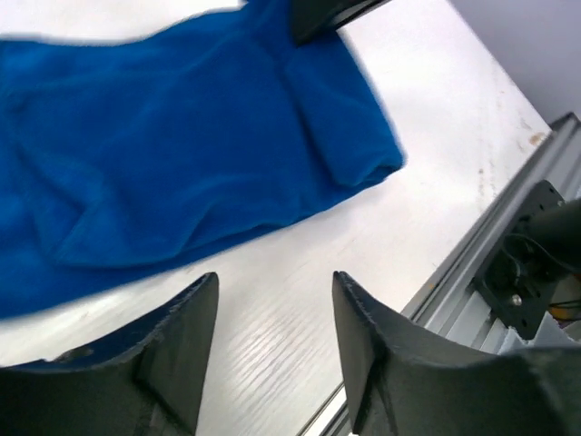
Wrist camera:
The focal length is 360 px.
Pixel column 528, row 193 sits 390 mm from the camera.
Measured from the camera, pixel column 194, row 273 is 211 mm away.
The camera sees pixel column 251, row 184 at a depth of 233 mm.
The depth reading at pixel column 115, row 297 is 189 mm.
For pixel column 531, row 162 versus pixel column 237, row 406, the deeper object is pixel column 531, row 162.
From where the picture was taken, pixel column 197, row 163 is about 223 mm away.
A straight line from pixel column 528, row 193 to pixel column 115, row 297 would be 415 mm long.
